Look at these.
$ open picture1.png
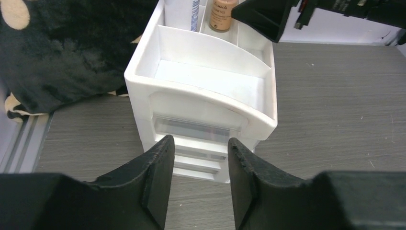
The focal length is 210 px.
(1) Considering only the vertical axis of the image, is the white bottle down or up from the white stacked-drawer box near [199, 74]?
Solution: up
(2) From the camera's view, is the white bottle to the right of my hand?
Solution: Nope
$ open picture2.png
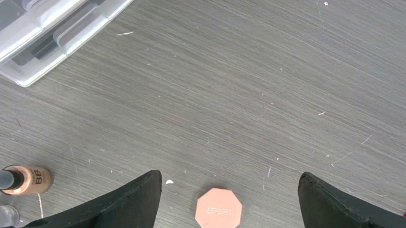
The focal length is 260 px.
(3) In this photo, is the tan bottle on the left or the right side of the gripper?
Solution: left
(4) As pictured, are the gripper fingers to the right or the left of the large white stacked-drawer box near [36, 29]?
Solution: right
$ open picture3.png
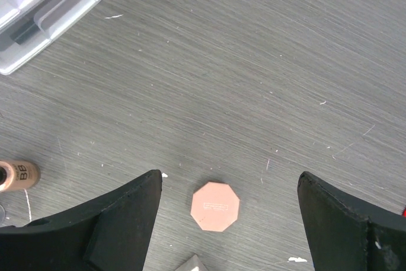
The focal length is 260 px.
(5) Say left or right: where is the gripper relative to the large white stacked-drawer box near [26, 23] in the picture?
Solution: right
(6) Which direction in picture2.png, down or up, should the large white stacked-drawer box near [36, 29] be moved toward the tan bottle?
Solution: down
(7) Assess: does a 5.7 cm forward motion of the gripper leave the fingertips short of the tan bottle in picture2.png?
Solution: Yep
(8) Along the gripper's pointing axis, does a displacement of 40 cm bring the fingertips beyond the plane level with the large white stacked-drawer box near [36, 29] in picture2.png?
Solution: Yep
